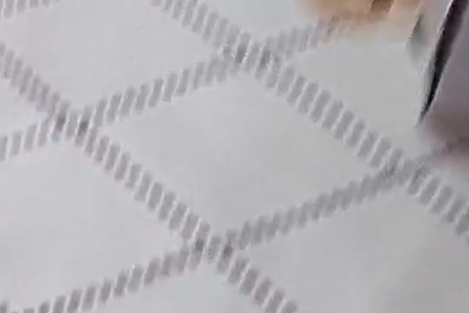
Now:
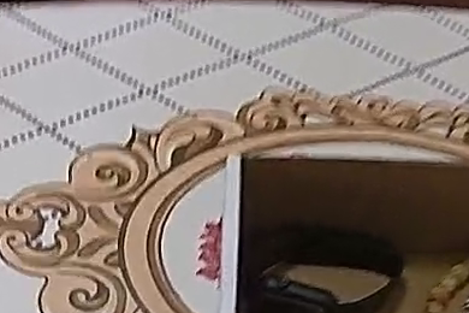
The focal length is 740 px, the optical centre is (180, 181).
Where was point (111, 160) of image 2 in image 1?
out of view
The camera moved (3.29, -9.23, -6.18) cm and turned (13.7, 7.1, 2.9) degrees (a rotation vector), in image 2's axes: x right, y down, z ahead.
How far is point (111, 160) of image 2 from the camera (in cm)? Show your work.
Match in image 1: out of view, so can't triangulate
Depth by eye ≈ 40.5 cm
